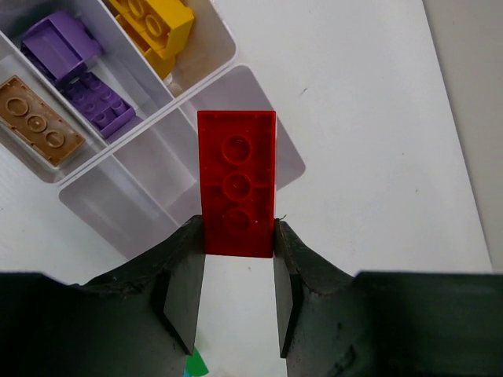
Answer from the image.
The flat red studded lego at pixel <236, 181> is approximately 1.3in in width.
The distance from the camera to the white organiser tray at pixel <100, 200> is 11.3in.
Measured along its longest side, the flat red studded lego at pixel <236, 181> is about 2.5in.
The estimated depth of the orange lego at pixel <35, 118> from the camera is 9.2in.
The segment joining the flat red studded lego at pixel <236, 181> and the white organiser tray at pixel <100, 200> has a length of 8.0in.
